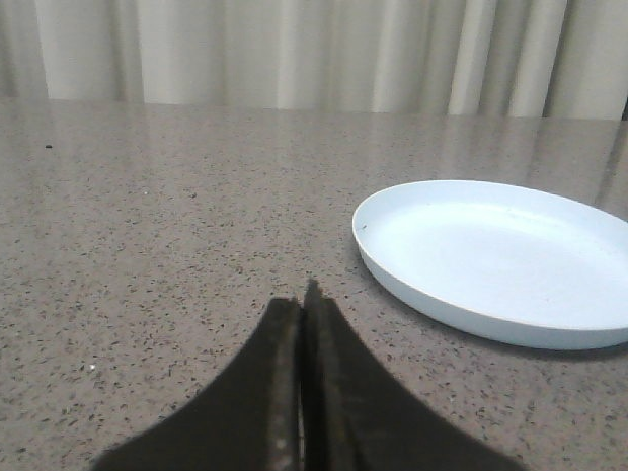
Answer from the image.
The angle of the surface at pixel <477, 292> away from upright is 89°.
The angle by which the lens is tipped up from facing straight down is 63°.
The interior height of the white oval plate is 1.9cm.
